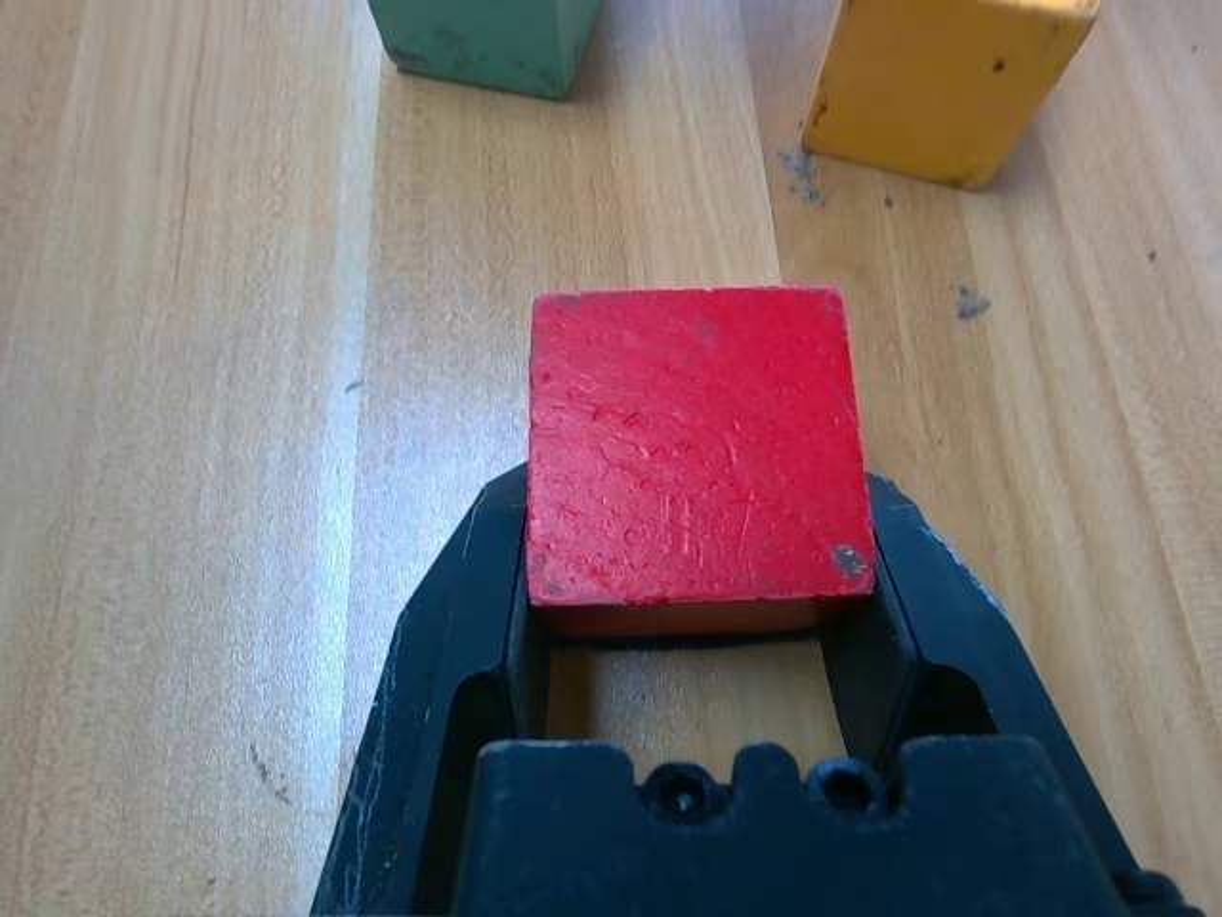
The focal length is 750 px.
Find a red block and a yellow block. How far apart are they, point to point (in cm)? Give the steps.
Red block: at (697, 505), depth ≈ 9.3 cm
Yellow block: at (930, 85), depth ≈ 13.8 cm
Difference in the image plane ≈ 9.0 cm
Depth difference = 13.8 − 9.3 = 4.5 cm
Total distance = √(difference in the image plane² + depth difference²) = √(9.0² + 4.5²) = 10.1 cm
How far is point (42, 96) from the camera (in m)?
0.174
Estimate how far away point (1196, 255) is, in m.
0.153
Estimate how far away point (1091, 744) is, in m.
0.122
